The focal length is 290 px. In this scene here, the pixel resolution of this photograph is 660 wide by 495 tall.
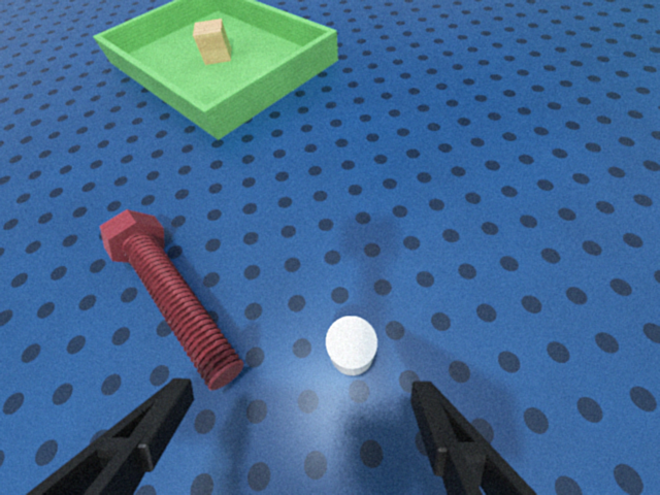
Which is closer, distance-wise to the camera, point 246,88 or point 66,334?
point 66,334

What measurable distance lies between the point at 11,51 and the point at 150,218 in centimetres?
42.8

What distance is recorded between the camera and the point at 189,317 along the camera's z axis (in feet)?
0.50

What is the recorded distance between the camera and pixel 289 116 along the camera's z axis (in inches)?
10.67

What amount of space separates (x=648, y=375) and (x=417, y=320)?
114 mm

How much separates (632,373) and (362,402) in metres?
0.14

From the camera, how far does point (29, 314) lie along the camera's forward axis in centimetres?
18.7

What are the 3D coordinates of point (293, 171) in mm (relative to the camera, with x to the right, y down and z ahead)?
(-30, -62, 234)

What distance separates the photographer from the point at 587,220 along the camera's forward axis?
0.632 ft

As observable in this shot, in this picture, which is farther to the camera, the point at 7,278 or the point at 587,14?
the point at 587,14

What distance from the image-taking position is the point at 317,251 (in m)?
0.20

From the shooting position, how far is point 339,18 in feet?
1.19

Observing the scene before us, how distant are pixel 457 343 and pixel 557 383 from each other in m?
0.05

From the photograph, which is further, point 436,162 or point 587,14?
point 587,14

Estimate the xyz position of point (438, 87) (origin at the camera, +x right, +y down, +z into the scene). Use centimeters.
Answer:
(10.5, -15.4, 27.7)

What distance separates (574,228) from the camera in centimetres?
19.0

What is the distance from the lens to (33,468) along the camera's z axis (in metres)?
0.14
